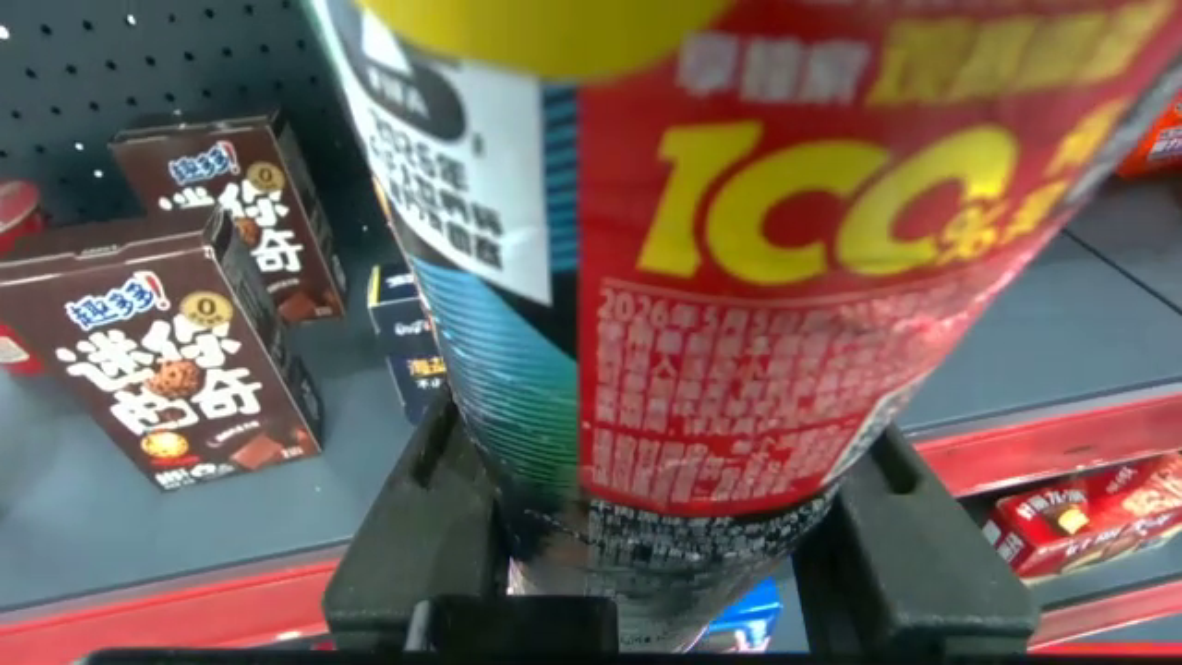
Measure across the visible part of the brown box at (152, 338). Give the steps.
Actual size ≈ 14.5 cm
Edge pixels: (97, 224), (218, 475)
Apparent size = √((218 - 97)² + (475 - 224)²) = 279 px
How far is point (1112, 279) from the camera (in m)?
0.469
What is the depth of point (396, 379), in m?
0.326
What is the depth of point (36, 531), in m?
0.326
